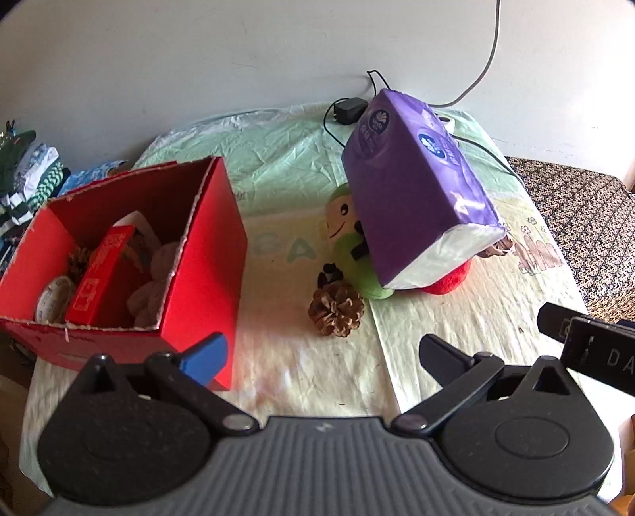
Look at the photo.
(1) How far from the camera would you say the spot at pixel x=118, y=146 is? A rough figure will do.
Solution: 25 inches
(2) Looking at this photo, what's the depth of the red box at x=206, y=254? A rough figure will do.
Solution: 9 inches
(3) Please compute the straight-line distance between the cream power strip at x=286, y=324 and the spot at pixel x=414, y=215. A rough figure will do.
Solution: Not in frame
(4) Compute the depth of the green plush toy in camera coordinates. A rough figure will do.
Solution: 11 inches
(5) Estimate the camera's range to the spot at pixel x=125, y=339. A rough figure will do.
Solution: 6 inches
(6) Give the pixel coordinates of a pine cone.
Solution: x=336, y=308
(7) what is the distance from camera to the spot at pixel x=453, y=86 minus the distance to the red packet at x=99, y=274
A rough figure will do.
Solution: 12 inches
